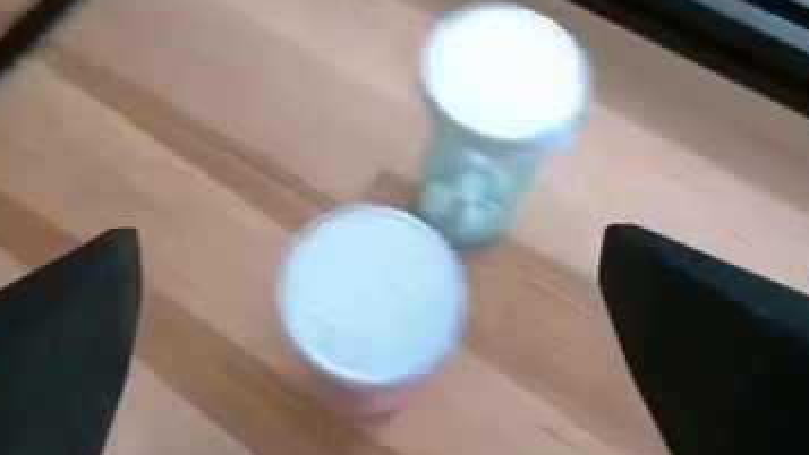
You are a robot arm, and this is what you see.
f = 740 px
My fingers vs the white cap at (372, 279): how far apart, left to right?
left by 0.2 cm
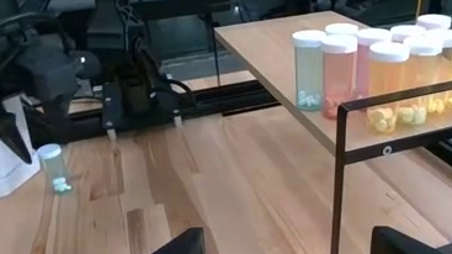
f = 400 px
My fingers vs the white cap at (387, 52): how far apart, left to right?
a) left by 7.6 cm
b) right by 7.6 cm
b)
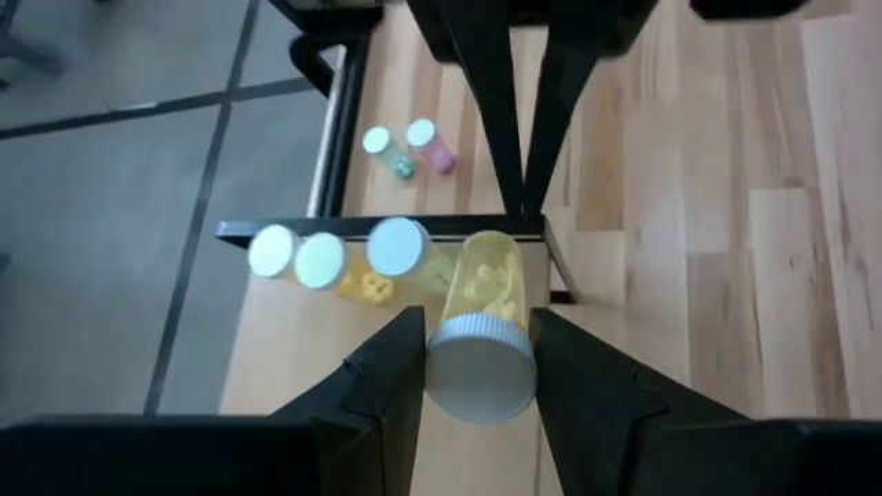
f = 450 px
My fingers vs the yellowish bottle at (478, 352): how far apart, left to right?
left by 0.3 cm
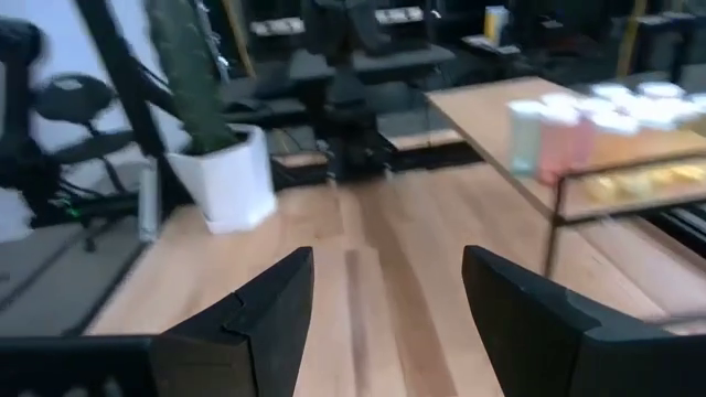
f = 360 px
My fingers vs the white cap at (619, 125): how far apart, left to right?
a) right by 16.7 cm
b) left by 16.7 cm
a)
